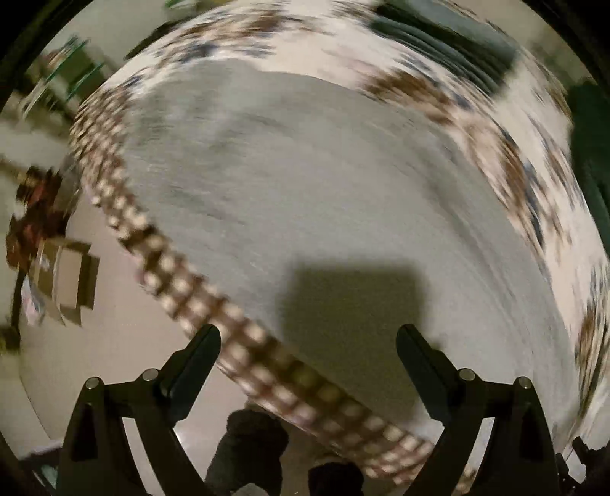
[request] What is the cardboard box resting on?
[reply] The cardboard box is on the pale floor.
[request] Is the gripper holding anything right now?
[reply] No, its jaws look empty.
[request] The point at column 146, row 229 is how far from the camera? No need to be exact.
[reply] About 212 millimetres
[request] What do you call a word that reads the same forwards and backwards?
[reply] A palindrome
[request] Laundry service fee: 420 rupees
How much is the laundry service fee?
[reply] 420 rupees
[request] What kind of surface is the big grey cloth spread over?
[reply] A bed with a patterned cover
